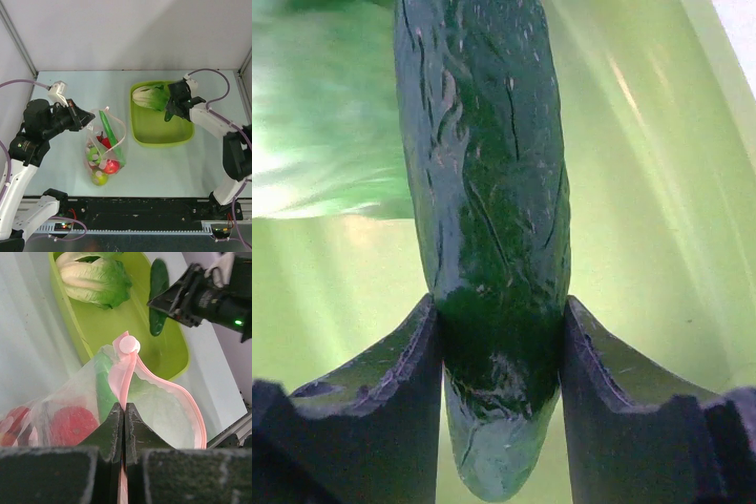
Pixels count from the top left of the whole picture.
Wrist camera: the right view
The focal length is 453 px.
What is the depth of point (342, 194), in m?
0.22
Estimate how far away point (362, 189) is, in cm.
21.9
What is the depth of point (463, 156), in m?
0.10
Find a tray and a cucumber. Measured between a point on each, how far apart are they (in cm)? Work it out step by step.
Tray: pixel (730, 210), depth ≈ 21.8 cm
Cucumber: pixel (488, 157), depth ≈ 10.0 cm
Offset in the image plane ≈ 11.3 cm
Depth offset = 21.8 - 10.0 = 11.8 cm
Total distance = √(offset in the image plane² + depth offset²) = √(11.3² + 11.8²) = 16.3 cm
